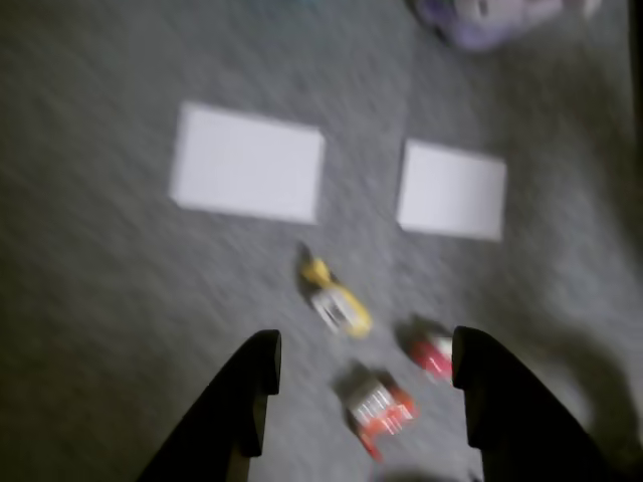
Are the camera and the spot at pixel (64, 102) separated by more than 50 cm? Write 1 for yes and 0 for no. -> 0
